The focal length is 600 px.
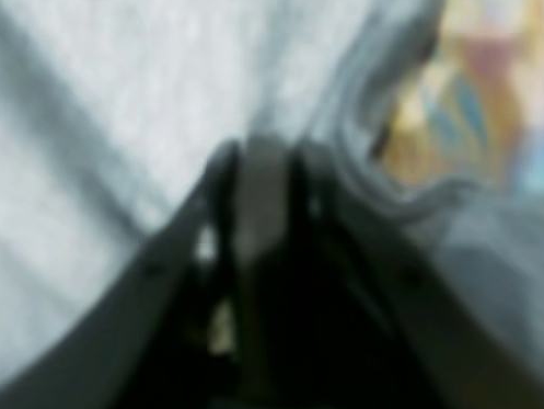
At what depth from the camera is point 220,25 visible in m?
0.12

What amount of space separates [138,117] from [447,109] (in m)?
0.07

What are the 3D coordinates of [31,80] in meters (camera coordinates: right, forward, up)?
(-0.047, 0.119, 0.024)

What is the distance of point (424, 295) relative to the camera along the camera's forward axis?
0.08 metres

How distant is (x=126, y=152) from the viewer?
11.9cm

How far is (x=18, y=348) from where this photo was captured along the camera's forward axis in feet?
0.37

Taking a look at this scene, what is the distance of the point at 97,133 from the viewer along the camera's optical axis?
120 millimetres

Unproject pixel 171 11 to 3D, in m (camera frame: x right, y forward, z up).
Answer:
(-0.020, 0.122, 0.039)

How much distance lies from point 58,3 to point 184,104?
32 millimetres

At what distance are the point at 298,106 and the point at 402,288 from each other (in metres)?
0.05

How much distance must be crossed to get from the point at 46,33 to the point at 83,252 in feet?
0.14

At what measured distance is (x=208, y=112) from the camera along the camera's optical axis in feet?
0.39

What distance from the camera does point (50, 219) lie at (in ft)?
0.39

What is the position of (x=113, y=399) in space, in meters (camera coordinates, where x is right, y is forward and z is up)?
(-0.016, 0.061, -0.020)

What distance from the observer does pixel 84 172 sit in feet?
0.39

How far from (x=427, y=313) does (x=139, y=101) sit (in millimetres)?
73

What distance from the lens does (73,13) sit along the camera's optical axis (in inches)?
4.77
